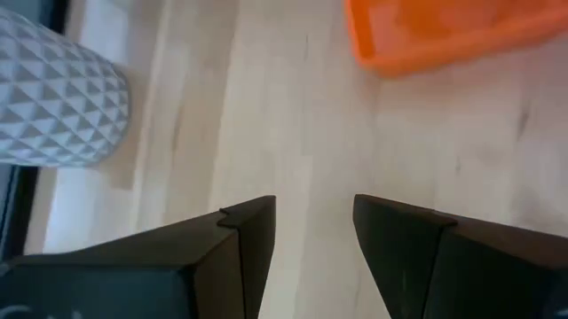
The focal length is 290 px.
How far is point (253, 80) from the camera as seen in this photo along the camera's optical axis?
0.268m

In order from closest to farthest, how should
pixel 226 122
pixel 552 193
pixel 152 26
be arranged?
pixel 552 193 → pixel 226 122 → pixel 152 26

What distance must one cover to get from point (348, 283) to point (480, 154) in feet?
0.462

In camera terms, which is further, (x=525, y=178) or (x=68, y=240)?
(x=68, y=240)

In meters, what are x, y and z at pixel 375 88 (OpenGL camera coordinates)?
(0.074, 0.061, -0.236)

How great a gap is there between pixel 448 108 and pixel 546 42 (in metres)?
0.080

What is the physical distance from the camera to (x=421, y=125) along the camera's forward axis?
0.732 ft

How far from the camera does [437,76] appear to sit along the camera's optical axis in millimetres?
223

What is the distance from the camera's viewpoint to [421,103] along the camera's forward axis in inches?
8.85

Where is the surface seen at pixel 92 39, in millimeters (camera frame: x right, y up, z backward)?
(-227, 144, -332)

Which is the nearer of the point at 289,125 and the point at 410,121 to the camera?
the point at 410,121

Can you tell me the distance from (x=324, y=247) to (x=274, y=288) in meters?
0.055

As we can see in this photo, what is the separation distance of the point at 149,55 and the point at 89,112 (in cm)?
8.5

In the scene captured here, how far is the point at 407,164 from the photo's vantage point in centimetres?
22.3

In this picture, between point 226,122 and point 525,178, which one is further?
point 226,122

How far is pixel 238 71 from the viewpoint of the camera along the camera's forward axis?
27.3 centimetres

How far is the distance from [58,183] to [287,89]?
283mm

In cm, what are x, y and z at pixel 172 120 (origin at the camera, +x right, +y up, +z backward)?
(-11.5, 4.3, -29.0)

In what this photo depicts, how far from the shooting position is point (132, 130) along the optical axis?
0.304 meters

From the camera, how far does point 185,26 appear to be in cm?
29.7

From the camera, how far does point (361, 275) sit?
0.226 m

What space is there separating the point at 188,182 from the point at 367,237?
0.718 feet

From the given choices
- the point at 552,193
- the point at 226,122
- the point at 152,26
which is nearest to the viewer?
the point at 552,193
